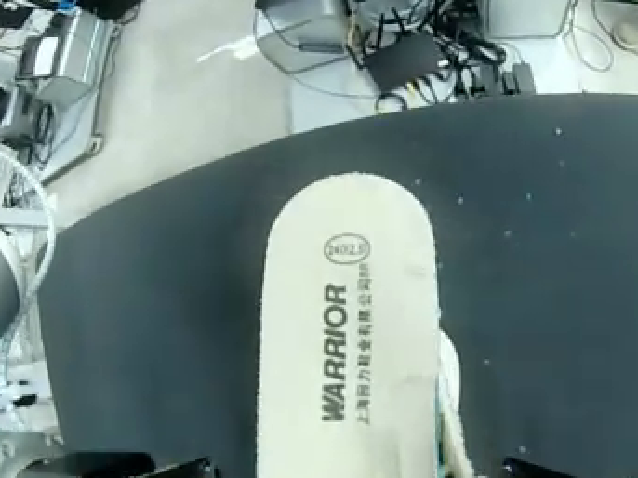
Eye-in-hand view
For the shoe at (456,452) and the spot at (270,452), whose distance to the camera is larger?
I'd go with the shoe at (456,452).
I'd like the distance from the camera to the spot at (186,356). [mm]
Depth: 370 mm.
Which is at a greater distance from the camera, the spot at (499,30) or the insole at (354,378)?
The spot at (499,30), by depth.
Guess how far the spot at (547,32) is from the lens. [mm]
The spot at (547,32) sits about 845 mm away.
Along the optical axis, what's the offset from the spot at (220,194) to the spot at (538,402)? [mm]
That's about -123 mm.
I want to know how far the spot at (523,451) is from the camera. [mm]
The spot at (523,451) sits about 247 mm away.
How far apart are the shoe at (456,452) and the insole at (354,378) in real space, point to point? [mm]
My estimate is 122 mm.
